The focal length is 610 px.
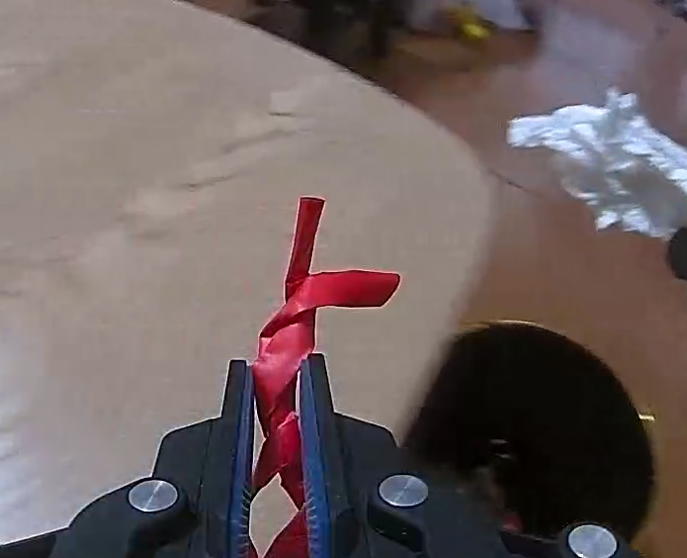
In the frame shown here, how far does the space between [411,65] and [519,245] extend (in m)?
0.59

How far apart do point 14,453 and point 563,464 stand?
0.55 metres

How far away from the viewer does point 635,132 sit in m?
0.20

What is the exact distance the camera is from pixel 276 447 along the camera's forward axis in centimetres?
11.4

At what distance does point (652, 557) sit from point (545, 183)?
741 mm

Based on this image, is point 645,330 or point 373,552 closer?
point 373,552

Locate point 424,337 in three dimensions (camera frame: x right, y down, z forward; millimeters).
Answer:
(35, 26, 263)

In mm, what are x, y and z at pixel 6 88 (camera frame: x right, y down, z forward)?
(-207, -116, 321)

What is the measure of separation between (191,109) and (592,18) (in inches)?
85.86

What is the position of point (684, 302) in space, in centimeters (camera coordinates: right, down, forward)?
(64.1, 5.5, 101.2)

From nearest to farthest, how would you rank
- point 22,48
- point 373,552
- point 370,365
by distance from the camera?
point 373,552, point 370,365, point 22,48

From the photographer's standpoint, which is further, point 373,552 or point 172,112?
point 172,112

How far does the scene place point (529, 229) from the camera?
1046mm

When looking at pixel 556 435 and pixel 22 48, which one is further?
pixel 556 435

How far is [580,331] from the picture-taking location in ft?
2.96

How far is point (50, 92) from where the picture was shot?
0.33 m

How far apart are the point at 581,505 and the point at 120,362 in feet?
1.68

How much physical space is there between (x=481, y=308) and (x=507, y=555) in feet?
2.75

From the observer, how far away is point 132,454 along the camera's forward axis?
19.9cm

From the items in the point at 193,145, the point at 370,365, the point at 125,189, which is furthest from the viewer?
the point at 193,145

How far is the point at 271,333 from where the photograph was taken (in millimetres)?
128

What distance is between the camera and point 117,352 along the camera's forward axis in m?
0.22

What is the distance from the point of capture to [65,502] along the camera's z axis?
0.592 feet
